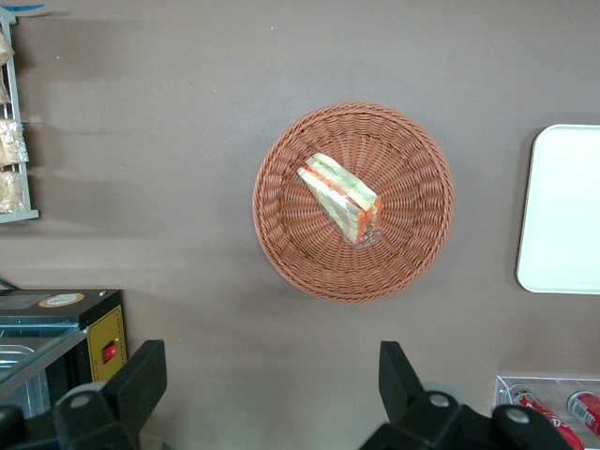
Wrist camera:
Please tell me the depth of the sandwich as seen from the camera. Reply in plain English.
The sandwich sits 19.0 inches from the camera.
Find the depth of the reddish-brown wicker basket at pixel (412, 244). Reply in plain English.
The camera is separated from the reddish-brown wicker basket at pixel (412, 244) by 22.5 inches.
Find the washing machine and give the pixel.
There isn't a washing machine in this view.
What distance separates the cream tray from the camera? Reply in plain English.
The camera is separated from the cream tray by 22.7 inches.
